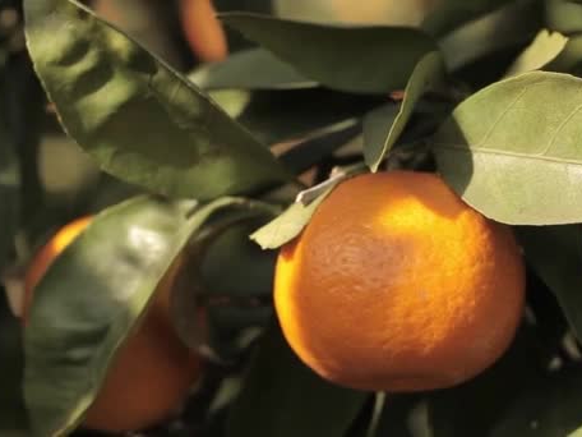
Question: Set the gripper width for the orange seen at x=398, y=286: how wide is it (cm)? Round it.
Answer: 6 cm

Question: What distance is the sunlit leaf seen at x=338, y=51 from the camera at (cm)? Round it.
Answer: 54 cm

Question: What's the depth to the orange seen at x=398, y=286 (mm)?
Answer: 502 mm

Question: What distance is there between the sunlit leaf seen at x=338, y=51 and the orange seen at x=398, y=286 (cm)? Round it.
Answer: 7 cm

